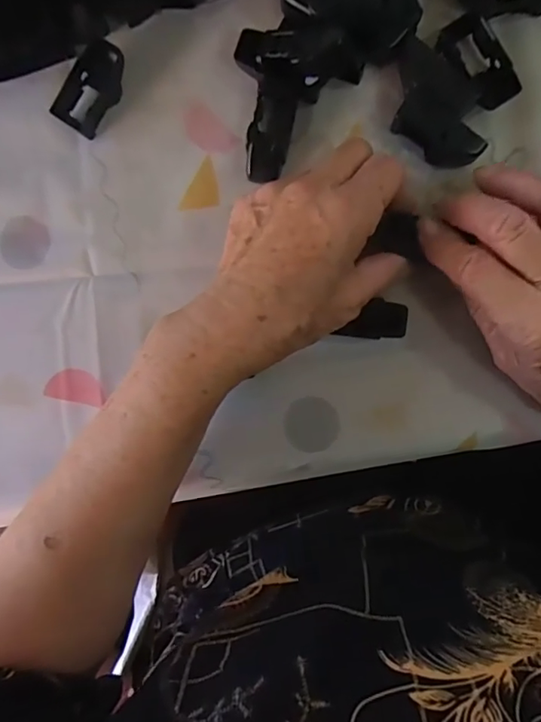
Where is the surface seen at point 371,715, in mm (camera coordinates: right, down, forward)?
(41, 145, 214)

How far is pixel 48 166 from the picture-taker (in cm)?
31.3

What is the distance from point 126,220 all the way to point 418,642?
276 millimetres

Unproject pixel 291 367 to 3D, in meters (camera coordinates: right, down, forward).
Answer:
(0.013, 0.004, 0.307)

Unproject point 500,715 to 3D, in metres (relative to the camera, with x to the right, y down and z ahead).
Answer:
(0.096, 0.147, 0.217)

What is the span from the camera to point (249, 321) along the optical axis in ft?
0.783

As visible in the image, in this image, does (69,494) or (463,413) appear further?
(463,413)

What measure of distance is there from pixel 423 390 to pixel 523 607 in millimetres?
128

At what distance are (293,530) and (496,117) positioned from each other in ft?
0.954

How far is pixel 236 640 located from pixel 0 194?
285 millimetres

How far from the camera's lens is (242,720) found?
0.205m

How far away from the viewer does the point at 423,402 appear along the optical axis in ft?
1.024

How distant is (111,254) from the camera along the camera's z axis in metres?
0.312

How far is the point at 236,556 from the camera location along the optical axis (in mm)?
374

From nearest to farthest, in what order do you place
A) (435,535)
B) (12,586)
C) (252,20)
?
(12,586), (252,20), (435,535)

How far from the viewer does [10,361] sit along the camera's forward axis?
0.319 m

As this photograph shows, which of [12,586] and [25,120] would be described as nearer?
[12,586]

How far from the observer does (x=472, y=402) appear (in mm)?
307

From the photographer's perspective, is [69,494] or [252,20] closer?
[69,494]

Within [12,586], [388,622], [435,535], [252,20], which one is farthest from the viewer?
[435,535]

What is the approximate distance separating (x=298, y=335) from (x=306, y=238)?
4.5 cm

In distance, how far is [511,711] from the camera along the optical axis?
21.9 cm

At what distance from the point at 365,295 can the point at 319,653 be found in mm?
172
